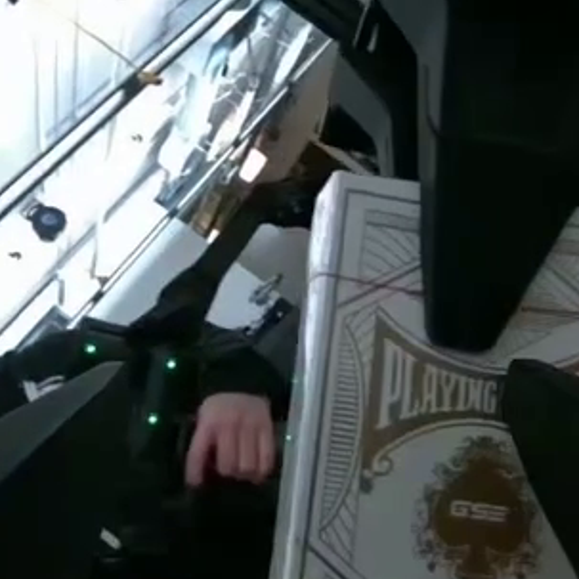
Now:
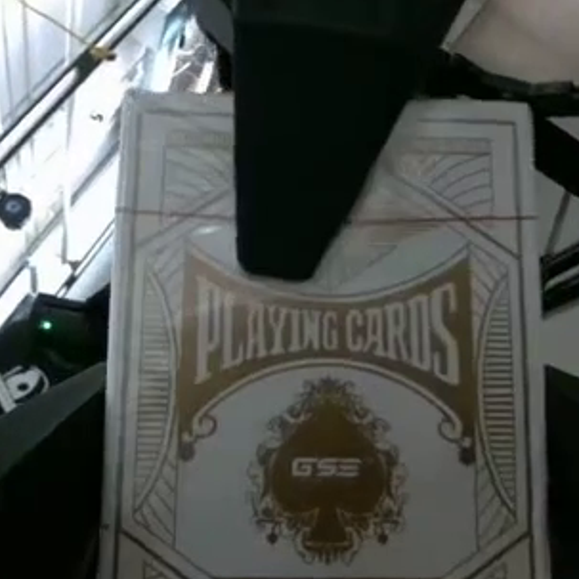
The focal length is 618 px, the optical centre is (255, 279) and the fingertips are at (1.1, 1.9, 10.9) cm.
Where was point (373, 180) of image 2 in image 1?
[538, 274]
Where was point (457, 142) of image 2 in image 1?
out of view
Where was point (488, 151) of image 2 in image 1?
out of view
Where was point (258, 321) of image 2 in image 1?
[432, 383]
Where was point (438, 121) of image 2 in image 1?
out of view
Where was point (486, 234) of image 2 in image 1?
out of view
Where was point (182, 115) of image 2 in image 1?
[377, 197]
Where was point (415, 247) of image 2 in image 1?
[565, 334]
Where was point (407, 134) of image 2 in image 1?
[566, 237]
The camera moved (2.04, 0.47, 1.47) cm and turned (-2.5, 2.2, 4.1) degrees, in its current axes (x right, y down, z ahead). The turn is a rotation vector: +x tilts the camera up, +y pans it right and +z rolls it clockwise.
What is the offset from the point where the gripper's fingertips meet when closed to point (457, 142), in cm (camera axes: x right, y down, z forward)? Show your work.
Match in image 1: out of view, so can't triangulate
Depth by eye ≈ 9.4 cm
Right of the camera = (x - centre x) · depth / focal length = (457 - 255) · 9.4 / 618 = 3.1 cm
Down from the camera = (y - centre y) · depth / focal length = (142 - 279) · 9.4 / 618 = -2.1 cm
From the fingertips = (right, down, depth) - fingertips = (3.1, -2.1, 9.4) - (1.1, 1.9, 10.9) = (2.0, -4.0, -1.5) cm
Between the fingers? no
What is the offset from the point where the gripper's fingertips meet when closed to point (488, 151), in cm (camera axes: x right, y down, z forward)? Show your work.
Match in image 1: out of view, so can't triangulate
Depth by eye ≈ 9.3 cm
Right of the camera = (x - centre x) · depth / focal length = (488 - 255) · 9.3 / 618 = 3.5 cm
Down from the camera = (y - centre y) · depth / focal length = (151 - 279) · 9.3 / 618 = -1.9 cm
From the fingertips = (right, down, depth) - fingertips = (3.5, -1.9, 9.3) - (1.1, 1.9, 10.9) = (2.4, -3.8, -1.6) cm
Between the fingers? no
